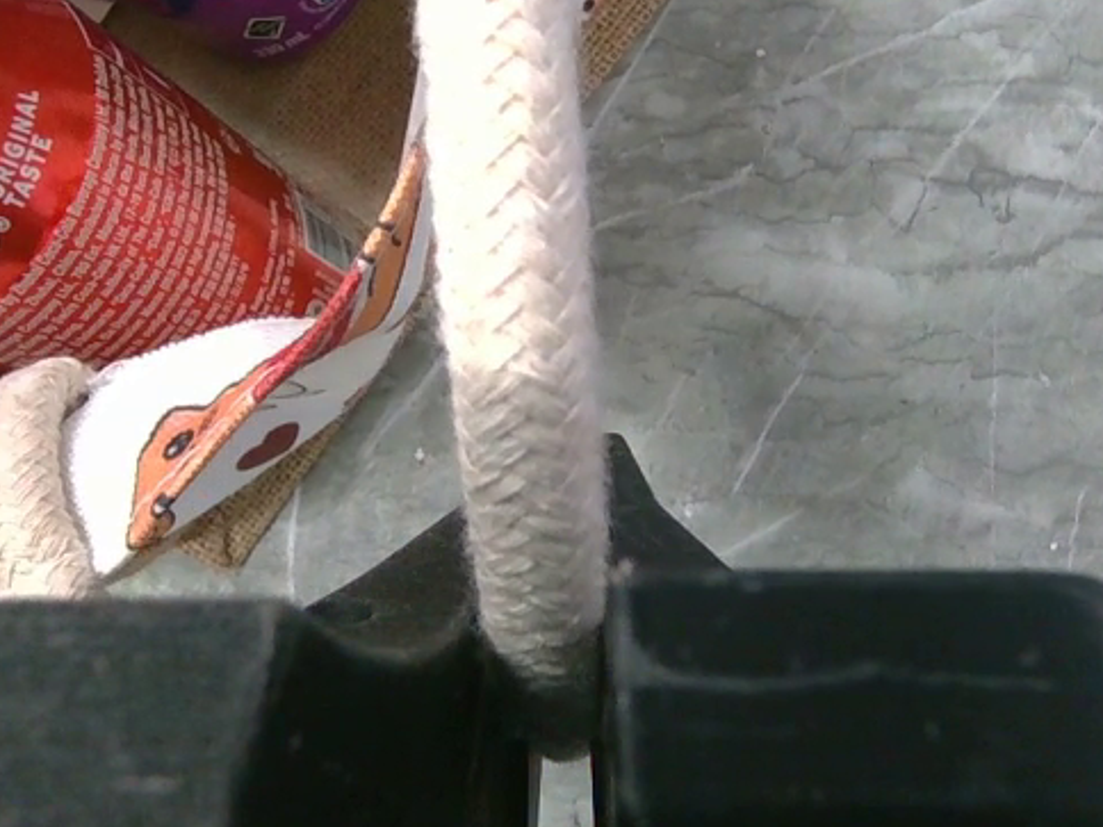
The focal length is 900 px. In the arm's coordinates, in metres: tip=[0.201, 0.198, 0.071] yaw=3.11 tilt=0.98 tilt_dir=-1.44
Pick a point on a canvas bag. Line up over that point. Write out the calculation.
Canvas bag: at (356, 101)
Spot straight below the gripper: (661, 434)
Offset right in the image ≈ -0.080 m
Offset up in the image ≈ 0.085 m
Image right, in the arm's axes = (cos(yaw), sin(yaw)) = (cos(3.11), sin(3.11)) = (-1.000, 0.032)
Image up, in the arm's axes = (-sin(yaw), cos(yaw)) = (-0.032, -1.000)
Move = offset right * image right + offset up * image up = -0.080 * (-1.000, 0.032) + 0.085 * (-0.032, -1.000) = (0.077, -0.088) m
Target = tip + move = (0.201, 0.198) + (0.077, -0.088) = (0.278, 0.110) m
Distance to move = sqrt(0.077^2 + (-0.088)^2) = 0.117 m
Lined up before the move (within 0.02 m)? 0.117 >= 0.02, so no
